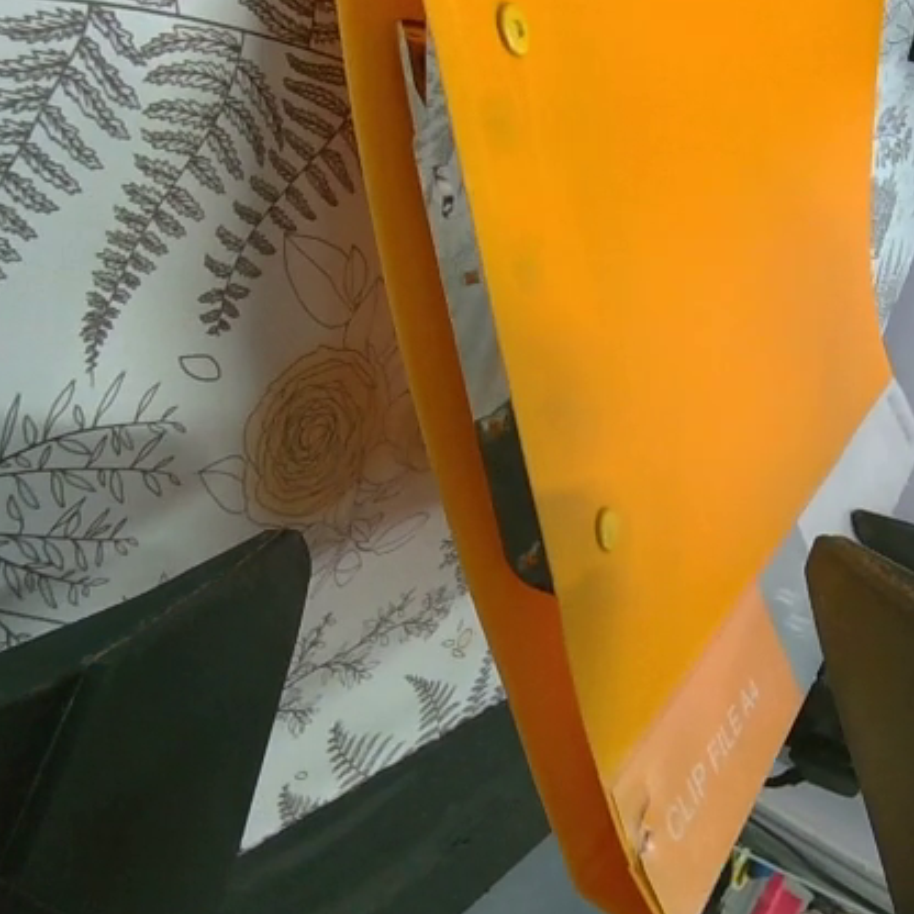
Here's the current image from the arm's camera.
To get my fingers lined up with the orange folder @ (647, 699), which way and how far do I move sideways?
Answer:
Right by 1.7 centimetres.
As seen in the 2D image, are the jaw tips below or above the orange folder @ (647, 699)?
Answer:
Above.
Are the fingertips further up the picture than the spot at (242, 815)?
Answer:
Yes.
